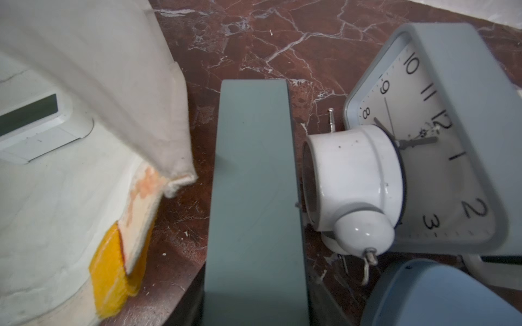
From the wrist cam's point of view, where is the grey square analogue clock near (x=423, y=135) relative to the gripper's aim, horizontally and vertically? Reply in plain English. In its own frame, the gripper should go toward the grey square analogue clock near (x=423, y=135) by 11.6 cm right and 4.8 cm up.
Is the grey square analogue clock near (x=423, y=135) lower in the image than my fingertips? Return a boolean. False.
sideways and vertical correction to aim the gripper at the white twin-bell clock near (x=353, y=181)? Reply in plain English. Depth aside, aligning with the white twin-bell clock near (x=353, y=181) needs a move of 6.2 cm right and 2.7 cm up.
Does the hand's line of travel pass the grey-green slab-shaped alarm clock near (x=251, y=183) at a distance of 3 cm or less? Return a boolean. false
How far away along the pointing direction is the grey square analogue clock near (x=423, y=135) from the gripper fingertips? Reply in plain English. Along the tool axis, the grey square analogue clock near (x=423, y=135) sits beyond the tool tip by 6.0 cm.
